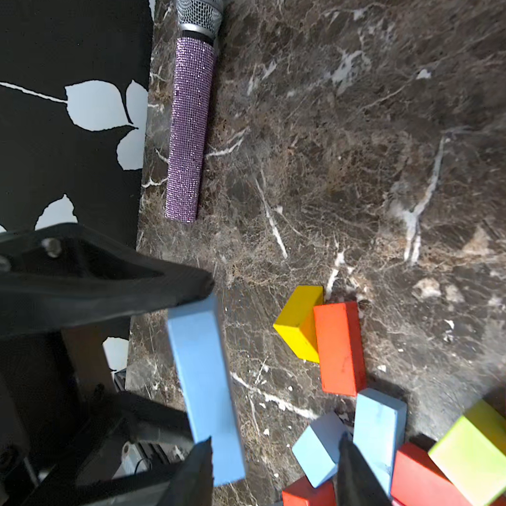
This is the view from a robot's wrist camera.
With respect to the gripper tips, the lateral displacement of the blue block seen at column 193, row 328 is 2.4 centimetres left.
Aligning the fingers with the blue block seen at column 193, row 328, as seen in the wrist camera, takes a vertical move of 3.0 centimetres up.
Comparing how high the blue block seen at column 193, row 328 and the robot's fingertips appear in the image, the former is higher.
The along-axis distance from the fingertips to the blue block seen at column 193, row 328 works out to 1.6 centimetres.
